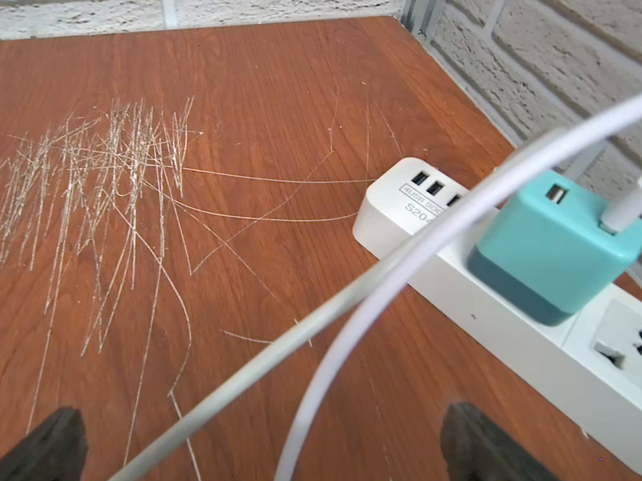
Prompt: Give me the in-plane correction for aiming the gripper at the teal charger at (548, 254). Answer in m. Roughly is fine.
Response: 0.11 meters to the right and 0.01 meters up.

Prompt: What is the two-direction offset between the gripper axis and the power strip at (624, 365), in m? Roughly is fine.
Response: 0.15 meters to the right and 0.04 meters down.

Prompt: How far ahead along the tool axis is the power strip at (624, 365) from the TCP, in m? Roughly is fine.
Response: 0.05 meters.

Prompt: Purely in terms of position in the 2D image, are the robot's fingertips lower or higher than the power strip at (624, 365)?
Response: Lower.

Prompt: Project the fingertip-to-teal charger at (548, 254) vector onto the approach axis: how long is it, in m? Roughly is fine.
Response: 0.07 meters.

